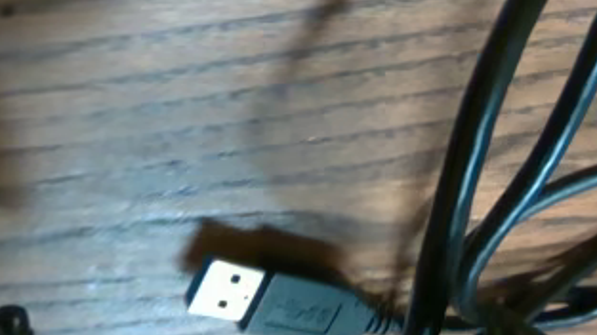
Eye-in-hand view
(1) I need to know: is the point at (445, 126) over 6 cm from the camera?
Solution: Yes.
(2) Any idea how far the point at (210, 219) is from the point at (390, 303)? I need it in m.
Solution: About 0.051 m apart.
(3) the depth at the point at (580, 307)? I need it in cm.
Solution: It's 16.5 cm away.
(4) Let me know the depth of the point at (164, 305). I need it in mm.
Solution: The point at (164, 305) sits about 129 mm away.
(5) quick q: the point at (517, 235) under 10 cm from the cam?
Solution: No.
